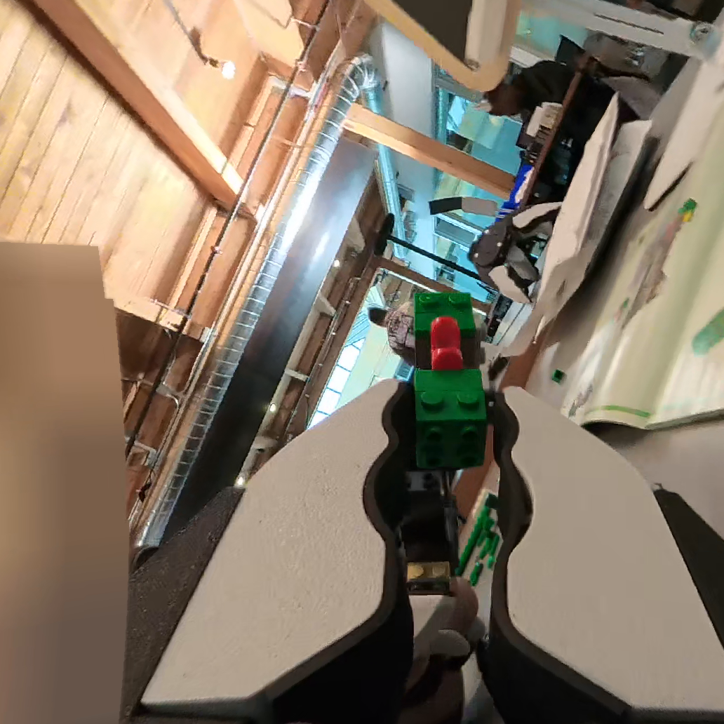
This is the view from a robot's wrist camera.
What depth would a depth sensor at the camera report for the surface at column 609, row 332 in millimeters? -> approx. 366 millimetres
Camera-wise, the surface at column 247, row 313 or the surface at column 474, row 583, which is closer? -> the surface at column 474, row 583
Kindly provide the distance between the surface at column 474, row 583 and the surface at column 236, row 118. (in millimeters) -> approx. 5627 millimetres
Compute the depth of the surface at column 236, row 118 in camera coordinates. (in millimeters) -> approx. 5461 millimetres
The surface at column 595, row 374 or the surface at column 120, row 222, which one's closer? -> the surface at column 595, row 374
For this image, determine the depth of the surface at column 189, row 532. (in millimeters) -> approx. 87 millimetres
